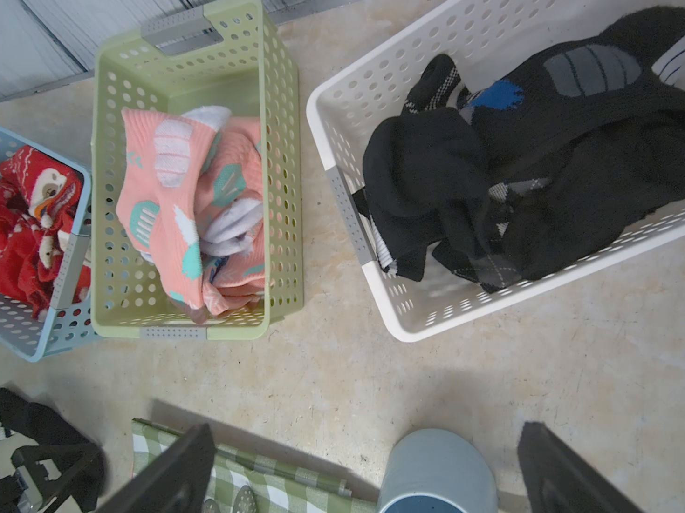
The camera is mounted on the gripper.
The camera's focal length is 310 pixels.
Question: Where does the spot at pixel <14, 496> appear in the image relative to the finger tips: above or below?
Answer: Below.

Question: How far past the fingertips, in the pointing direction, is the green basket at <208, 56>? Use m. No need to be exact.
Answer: 0.35 meters.

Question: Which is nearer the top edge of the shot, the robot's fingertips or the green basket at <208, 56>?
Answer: The green basket at <208, 56>.

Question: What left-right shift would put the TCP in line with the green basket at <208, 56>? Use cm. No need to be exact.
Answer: 19 centimeters left.

